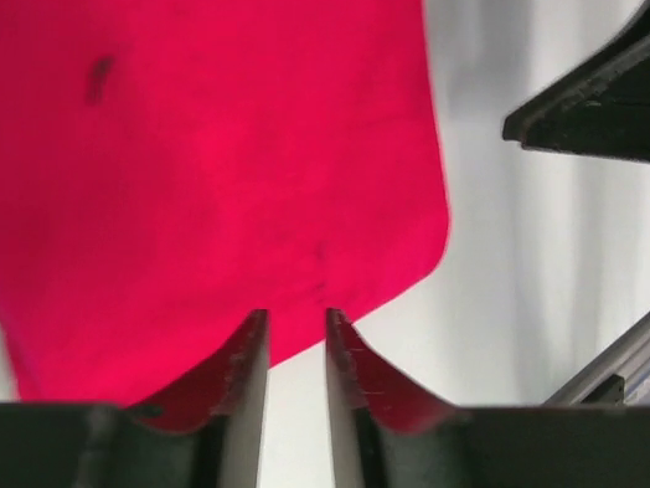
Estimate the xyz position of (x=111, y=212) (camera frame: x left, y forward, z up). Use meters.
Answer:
(0.082, 0.182, 0.012)

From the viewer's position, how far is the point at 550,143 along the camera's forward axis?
0.243 metres

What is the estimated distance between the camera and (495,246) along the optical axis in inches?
14.76

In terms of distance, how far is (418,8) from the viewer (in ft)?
0.820

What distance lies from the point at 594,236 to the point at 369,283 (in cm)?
30.2

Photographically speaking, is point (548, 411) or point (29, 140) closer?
point (548, 411)

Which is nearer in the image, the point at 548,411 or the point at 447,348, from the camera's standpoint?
the point at 548,411

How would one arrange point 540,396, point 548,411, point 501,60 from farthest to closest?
point 540,396 → point 501,60 → point 548,411

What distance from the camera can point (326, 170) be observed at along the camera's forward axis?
0.237m

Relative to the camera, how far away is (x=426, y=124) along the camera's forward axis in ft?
0.863

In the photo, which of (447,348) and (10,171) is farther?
(447,348)

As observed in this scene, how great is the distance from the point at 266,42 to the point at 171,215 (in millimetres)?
83

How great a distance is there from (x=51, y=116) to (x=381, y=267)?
173 millimetres

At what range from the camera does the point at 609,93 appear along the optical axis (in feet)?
0.755

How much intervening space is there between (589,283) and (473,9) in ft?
0.971

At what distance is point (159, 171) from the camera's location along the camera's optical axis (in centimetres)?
18.9

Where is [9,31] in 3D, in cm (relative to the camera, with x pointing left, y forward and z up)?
(9.9, 14.9, 6.7)

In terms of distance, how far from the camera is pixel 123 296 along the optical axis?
19.3cm

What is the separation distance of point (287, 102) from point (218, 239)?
0.223 feet

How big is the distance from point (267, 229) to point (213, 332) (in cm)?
5.3

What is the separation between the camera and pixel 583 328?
1.608 ft

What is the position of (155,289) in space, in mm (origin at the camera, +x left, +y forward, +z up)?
(72, 200, -19)

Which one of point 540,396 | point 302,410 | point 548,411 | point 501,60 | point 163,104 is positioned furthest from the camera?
point 540,396
